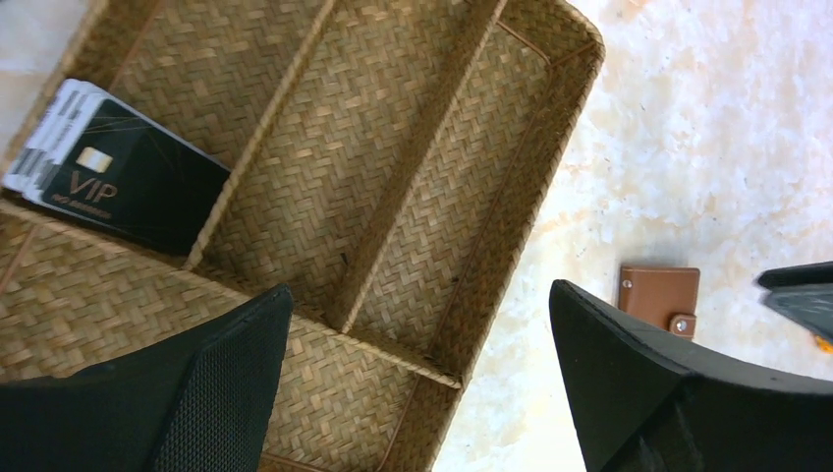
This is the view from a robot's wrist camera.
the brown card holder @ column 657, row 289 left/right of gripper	right
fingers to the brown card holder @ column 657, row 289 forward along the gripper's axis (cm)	12.4
